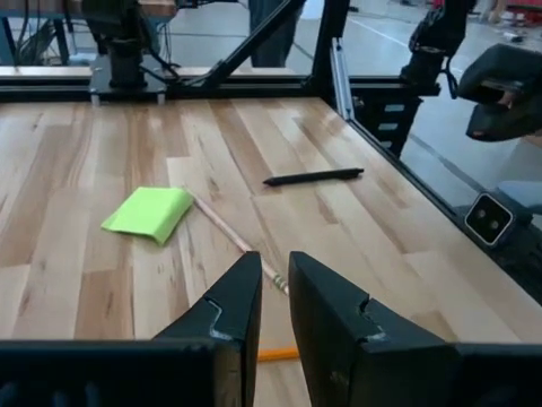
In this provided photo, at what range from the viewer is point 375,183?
0.49 metres

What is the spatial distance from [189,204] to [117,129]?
0.22 meters

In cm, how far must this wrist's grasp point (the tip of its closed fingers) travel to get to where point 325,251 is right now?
27.3

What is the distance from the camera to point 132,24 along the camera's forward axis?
572mm

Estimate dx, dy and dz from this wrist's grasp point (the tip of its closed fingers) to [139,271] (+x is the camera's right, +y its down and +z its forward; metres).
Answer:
(-0.123, 0.042, 0.214)

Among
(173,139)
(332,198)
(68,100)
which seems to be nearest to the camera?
(332,198)

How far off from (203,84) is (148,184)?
0.29 metres

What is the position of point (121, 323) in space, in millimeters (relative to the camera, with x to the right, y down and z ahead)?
(-118, 95, 280)

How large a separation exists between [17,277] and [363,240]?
33.3cm

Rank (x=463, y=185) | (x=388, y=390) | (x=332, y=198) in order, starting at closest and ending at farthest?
(x=388, y=390), (x=332, y=198), (x=463, y=185)

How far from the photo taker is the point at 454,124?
310.8 cm

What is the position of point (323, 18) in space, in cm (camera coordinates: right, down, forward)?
(9.3, -33.0, 65.9)

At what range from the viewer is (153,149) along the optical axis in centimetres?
50.1

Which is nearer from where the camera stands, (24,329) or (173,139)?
(24,329)

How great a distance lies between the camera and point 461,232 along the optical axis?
1.411 ft

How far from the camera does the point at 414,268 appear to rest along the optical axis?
1.223ft

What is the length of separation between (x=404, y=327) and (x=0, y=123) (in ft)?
2.06

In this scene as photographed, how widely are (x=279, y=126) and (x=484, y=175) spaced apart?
2.30m

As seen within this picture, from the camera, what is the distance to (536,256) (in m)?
0.37

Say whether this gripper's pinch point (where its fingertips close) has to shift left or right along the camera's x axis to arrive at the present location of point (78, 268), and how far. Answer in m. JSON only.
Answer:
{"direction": "left", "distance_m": 0.177}

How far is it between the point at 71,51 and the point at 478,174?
290.3cm

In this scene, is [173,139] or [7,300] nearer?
[7,300]

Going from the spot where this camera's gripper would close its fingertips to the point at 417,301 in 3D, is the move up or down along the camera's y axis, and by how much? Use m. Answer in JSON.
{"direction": "down", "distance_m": 0.069}

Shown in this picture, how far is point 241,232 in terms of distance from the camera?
0.39 metres

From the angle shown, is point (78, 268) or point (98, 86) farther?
point (98, 86)

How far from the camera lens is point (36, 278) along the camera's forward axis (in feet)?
0.99

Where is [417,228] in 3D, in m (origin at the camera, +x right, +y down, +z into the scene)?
(0.165, 0.029, 0.425)
